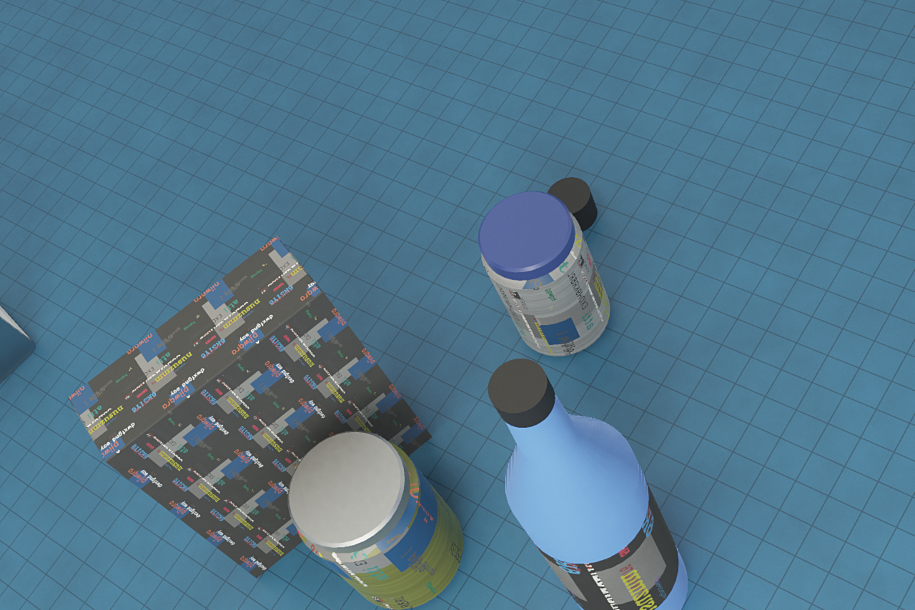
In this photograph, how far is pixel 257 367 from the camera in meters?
0.813

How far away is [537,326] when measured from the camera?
3.090 ft

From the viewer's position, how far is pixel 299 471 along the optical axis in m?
0.852

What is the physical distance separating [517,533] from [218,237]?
16.12 inches

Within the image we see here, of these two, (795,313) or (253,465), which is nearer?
(253,465)

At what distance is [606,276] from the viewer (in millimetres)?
1007

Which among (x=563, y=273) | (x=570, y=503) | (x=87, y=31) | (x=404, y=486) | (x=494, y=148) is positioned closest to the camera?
(x=570, y=503)

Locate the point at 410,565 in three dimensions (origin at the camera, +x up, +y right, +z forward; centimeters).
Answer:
(-17.3, -3.1, 85.9)

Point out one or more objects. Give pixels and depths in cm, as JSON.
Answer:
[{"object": "bottle", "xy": [585, 499], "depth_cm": 69.0}, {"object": "jar", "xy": [544, 273], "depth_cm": 88.6}]

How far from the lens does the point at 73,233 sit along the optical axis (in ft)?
3.960

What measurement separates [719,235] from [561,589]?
0.301 meters

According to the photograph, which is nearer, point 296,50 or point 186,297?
point 186,297

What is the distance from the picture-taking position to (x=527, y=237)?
0.893m

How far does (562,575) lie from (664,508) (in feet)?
0.487

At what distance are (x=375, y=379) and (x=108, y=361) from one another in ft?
1.087

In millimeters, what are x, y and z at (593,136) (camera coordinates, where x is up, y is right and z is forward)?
(141, 114, 1081)

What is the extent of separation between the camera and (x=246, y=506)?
899 millimetres

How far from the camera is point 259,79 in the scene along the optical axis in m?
1.237
